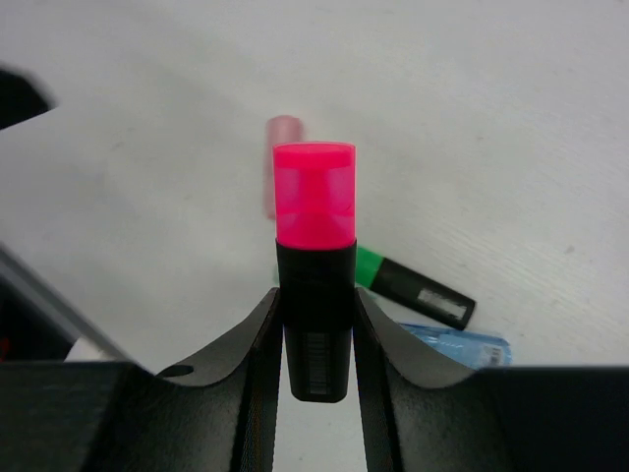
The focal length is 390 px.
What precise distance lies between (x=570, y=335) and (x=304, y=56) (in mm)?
296

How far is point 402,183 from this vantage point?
29.8 centimetres

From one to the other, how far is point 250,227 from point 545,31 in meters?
0.271

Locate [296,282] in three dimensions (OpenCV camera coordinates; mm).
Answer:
(-9, 13, 128)

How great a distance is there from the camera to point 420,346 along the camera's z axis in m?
0.088

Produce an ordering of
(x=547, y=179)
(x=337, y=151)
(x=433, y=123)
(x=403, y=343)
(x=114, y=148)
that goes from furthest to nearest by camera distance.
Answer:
1. (x=114, y=148)
2. (x=433, y=123)
3. (x=547, y=179)
4. (x=337, y=151)
5. (x=403, y=343)

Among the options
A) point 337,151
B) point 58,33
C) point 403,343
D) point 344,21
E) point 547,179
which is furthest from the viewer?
point 58,33

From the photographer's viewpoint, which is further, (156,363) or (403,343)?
(156,363)

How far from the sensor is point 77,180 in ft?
1.216

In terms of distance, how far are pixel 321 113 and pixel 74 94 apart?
259 millimetres

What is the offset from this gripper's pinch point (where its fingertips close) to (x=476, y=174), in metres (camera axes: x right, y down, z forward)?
(0.115, -0.068, 0.136)

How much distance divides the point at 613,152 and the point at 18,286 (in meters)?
0.516

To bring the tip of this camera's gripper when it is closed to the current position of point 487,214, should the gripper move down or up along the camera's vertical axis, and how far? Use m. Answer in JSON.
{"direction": "up", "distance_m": 0.038}

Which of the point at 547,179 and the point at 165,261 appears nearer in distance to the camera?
the point at 547,179

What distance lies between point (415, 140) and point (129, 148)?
26.0 cm

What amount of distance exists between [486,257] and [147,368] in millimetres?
293

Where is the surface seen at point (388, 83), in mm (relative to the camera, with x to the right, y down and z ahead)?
(53, -127, 308)

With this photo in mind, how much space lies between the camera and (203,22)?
354mm

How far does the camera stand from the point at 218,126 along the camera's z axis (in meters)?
0.340

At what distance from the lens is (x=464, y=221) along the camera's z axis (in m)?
0.284

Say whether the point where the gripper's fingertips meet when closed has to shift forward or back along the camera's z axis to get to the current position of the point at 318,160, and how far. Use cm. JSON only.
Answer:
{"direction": "back", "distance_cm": 3.4}

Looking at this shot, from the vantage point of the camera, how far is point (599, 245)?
0.262m

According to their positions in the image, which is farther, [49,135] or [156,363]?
[49,135]

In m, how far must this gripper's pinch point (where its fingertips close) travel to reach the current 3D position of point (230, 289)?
0.190

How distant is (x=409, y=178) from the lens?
0.974ft

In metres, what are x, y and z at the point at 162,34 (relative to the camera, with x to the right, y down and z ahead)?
(-0.152, -0.197, 0.364)

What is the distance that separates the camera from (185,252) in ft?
1.100
